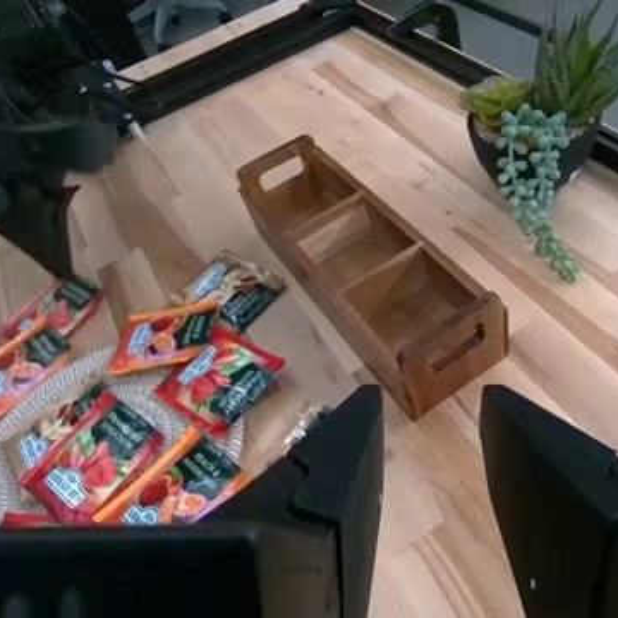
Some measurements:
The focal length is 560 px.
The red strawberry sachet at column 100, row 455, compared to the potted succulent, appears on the left side in the image.
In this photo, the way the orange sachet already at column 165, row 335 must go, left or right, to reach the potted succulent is right.
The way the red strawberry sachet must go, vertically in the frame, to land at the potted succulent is up.
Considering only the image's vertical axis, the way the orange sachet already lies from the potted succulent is down.
